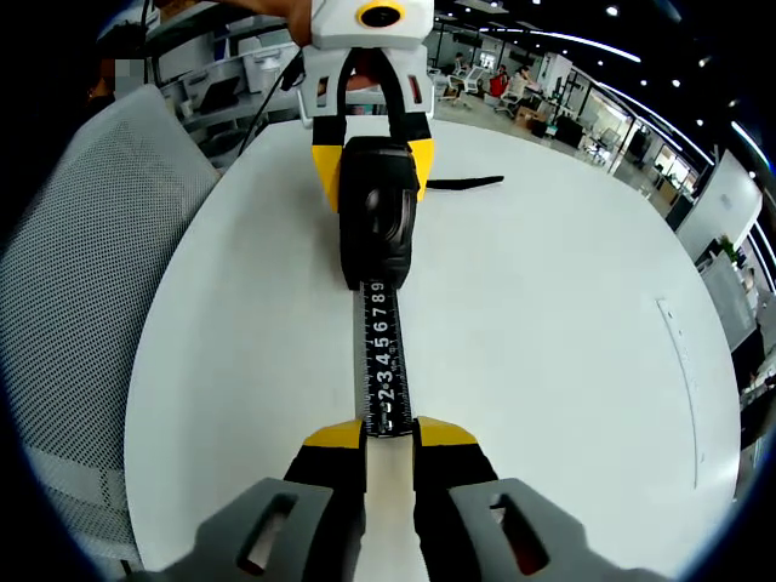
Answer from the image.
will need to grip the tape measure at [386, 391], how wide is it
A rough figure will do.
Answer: 20 mm
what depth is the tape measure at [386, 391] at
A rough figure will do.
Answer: 123 mm
